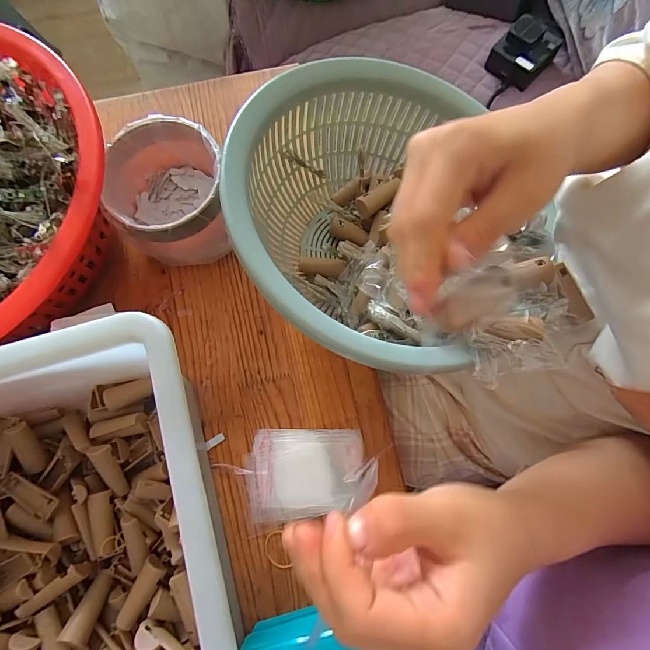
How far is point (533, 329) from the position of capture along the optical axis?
0.854ft

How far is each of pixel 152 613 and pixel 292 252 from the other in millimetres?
322

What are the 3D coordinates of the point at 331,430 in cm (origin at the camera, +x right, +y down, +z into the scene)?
(0.6, 10.3, 35.5)

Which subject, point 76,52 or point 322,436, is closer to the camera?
point 322,436

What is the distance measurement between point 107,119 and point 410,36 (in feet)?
1.529

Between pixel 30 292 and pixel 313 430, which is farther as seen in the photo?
pixel 313 430

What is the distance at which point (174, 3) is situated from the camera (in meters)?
0.687

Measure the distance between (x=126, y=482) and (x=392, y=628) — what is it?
27.2 cm

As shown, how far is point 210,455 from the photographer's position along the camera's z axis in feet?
1.146

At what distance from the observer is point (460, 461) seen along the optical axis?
364 millimetres

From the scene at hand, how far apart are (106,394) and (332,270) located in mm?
233

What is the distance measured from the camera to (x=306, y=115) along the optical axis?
34.0cm

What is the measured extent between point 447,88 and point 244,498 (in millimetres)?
434

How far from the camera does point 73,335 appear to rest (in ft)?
0.814

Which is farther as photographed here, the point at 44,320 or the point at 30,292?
the point at 44,320

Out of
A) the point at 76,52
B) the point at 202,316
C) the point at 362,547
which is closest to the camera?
the point at 362,547

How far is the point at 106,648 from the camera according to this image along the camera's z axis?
0.907 feet

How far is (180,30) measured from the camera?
0.742 m

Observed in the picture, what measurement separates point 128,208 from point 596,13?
0.614m

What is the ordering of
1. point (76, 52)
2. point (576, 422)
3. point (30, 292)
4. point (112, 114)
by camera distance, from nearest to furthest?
point (30, 292) → point (576, 422) → point (112, 114) → point (76, 52)

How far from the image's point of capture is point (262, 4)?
24.36 inches

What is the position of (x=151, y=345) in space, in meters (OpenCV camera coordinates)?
(-0.121, 0.014, 0.255)

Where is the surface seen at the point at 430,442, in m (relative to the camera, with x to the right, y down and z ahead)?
(0.106, 0.119, 0.368)
